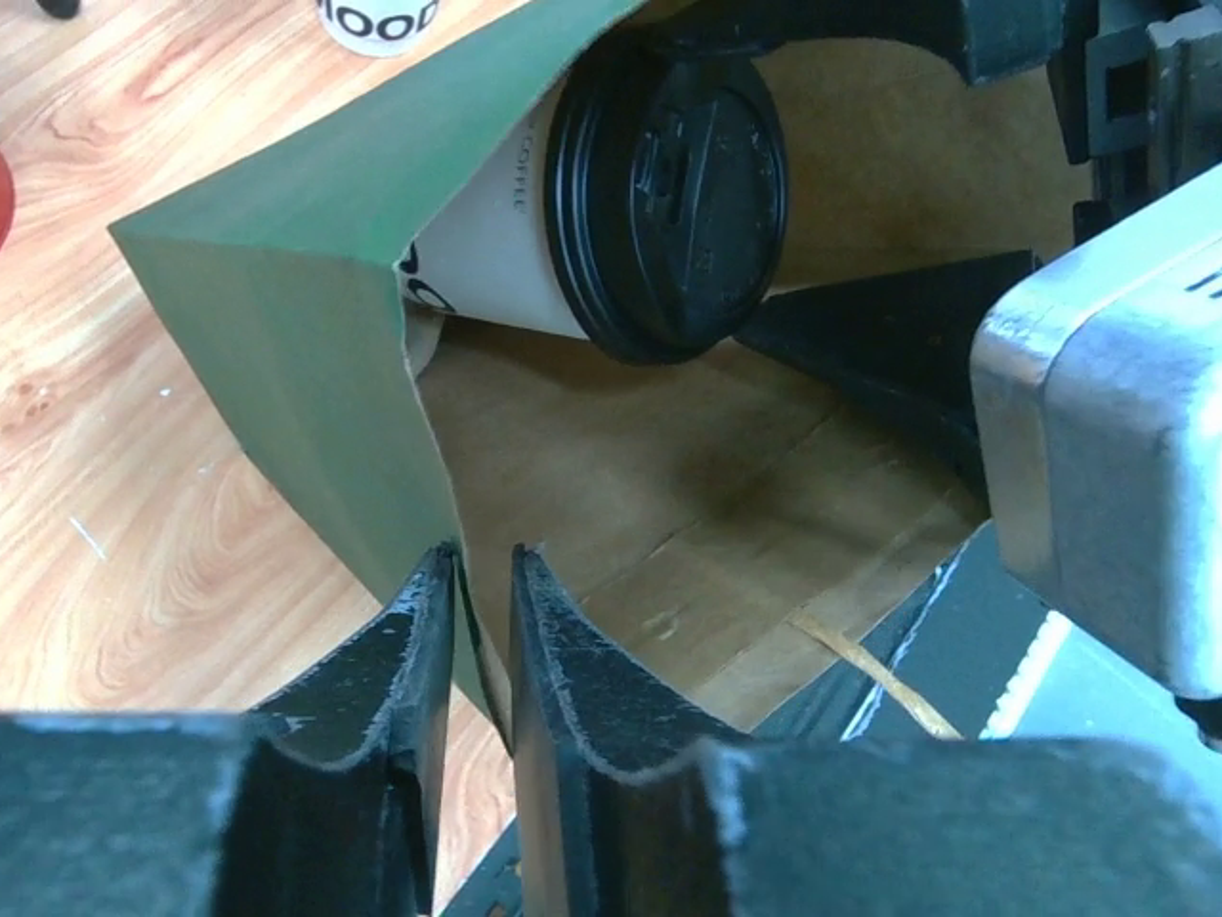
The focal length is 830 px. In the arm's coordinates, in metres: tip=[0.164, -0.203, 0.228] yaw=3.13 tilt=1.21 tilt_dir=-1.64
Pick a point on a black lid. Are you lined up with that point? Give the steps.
Black lid: at (663, 209)
Where the gripper would land if it went straight down: (407, 662)
Gap right in the image ≈ 0.046 m
Gap up in the image ≈ 0.092 m
Image right, in the arm's axes = (cos(yaw), sin(yaw)) = (cos(3.13), sin(3.13)) = (-1.000, 0.012)
Image up, in the arm's axes = (-sin(yaw), cos(yaw)) = (-0.012, -1.000)
Move = gap right × image right + gap up × image up = 0.046 × (-1.000, 0.012) + 0.092 × (-0.012, -1.000) = (-0.047, -0.091) m
Target = tip + move = (0.164, -0.203) + (-0.047, -0.091) = (0.117, -0.294) m
Distance to move = √((-0.047)² + (-0.091)²) = 0.102 m
Lined up (within 0.02 m)? 0.102 ≥ 0.02, so no
